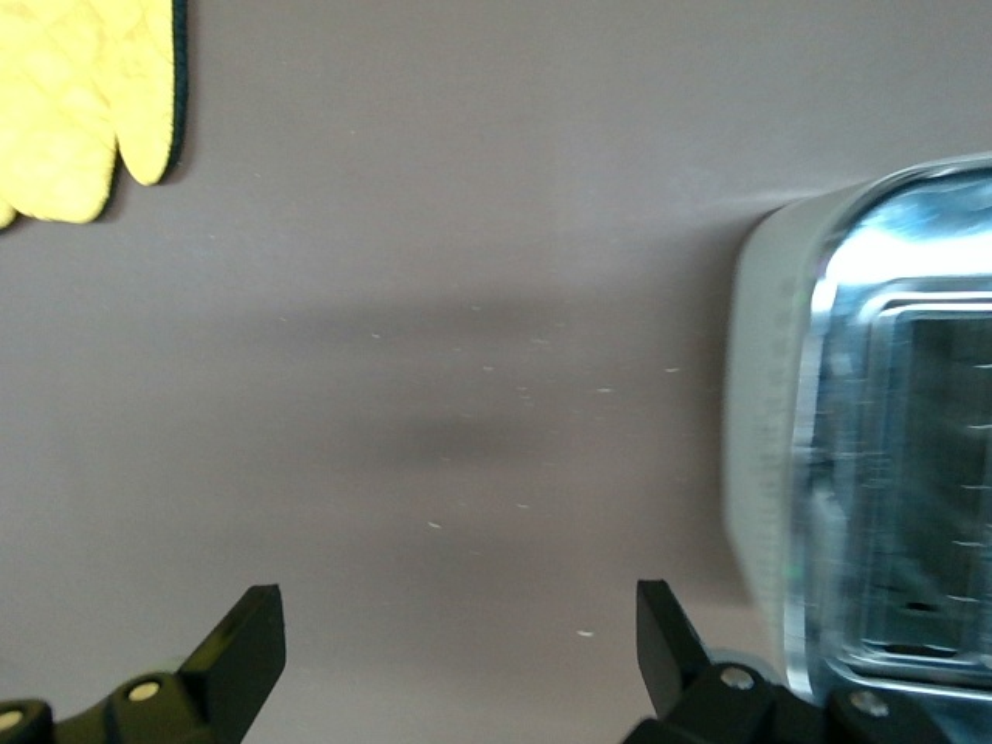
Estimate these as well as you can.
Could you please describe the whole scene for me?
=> Two black gripper fingers reach in from the bottom of the view over a plain greyish-brown surface scattered with small pale specks. On the right, partly out of frame, is a pale-sided appliance with a shiny metallic top and a dark rectangular opening. Part of a yellow quilted item with dark edging, resembling an oven mitt, is in the top left corner.
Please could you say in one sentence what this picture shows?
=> It shows a gripper above a greyish-brown surface, with a shiny-topped, pale-sided appliance on the right and a yellow quilted item in the top left corner.
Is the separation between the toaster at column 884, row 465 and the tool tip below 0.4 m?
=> yes
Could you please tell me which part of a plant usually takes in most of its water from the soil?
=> The roots
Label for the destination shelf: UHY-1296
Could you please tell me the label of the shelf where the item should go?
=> The destination shelf is labelled UHY-1296.
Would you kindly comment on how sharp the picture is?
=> Slightly soft and grainy
